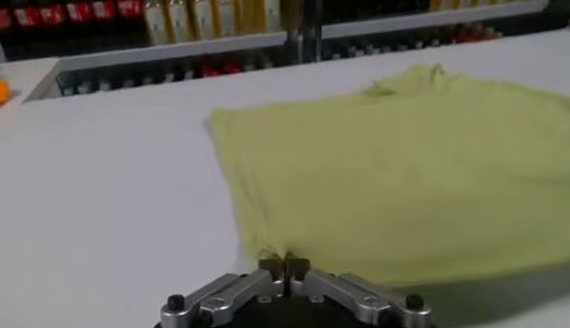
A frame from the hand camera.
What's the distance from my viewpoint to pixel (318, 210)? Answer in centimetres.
37.4 centimetres.
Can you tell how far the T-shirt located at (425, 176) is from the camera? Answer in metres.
0.416 metres.
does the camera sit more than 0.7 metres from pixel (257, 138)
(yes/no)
No.
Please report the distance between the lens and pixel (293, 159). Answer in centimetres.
45.4 centimetres.
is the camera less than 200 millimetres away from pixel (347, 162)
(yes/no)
No.
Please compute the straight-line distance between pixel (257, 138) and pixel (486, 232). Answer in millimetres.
292 millimetres.
